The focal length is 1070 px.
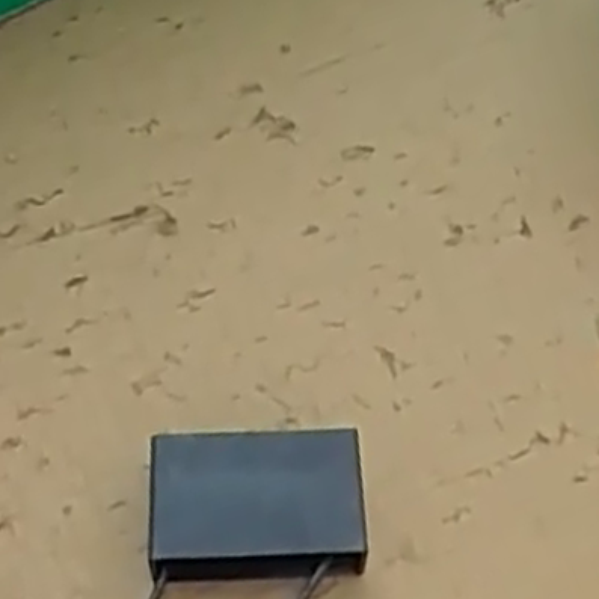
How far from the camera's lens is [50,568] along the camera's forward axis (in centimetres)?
25.0

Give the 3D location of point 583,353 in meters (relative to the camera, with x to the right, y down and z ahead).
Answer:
(0.074, 0.014, 0.286)

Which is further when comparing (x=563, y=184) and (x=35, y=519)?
(x=563, y=184)

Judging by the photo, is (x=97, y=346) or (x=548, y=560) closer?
(x=548, y=560)

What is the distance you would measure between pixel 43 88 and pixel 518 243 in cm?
15.3

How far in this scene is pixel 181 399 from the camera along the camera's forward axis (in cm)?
27.4

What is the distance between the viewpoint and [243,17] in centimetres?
34.9

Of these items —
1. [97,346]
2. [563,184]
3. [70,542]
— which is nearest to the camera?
[70,542]

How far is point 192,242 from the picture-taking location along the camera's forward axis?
30.1 centimetres

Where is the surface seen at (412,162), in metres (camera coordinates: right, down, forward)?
(0.034, -0.042, 0.320)

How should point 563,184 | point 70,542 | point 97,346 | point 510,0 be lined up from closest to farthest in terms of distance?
1. point 70,542
2. point 97,346
3. point 563,184
4. point 510,0

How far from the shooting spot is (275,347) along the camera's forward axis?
0.28 metres

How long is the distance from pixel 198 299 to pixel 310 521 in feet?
0.25

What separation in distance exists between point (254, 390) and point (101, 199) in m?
0.07

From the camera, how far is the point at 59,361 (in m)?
0.28

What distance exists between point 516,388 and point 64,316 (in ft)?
0.39

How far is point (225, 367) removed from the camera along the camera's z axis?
27.9cm

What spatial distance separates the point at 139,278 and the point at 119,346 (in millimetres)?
22

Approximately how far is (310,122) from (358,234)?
0.04 metres

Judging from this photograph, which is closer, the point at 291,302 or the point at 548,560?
the point at 548,560

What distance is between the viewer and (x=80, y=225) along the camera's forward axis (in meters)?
0.30

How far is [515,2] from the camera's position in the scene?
360 mm

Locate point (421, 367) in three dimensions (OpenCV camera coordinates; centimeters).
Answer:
(3.2, 1.7, 28.1)
